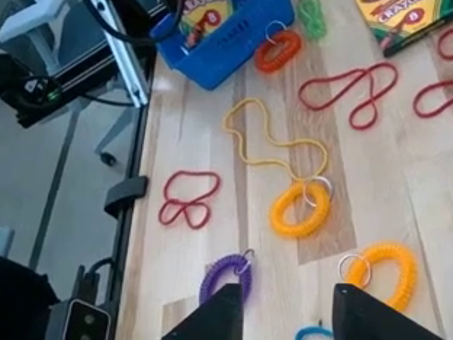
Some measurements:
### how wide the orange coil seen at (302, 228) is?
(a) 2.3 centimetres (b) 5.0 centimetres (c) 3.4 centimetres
(b) 5.0 centimetres

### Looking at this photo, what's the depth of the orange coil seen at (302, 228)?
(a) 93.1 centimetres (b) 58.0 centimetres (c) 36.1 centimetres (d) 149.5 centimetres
(c) 36.1 centimetres

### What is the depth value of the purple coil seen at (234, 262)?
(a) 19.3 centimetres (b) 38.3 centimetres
(b) 38.3 centimetres

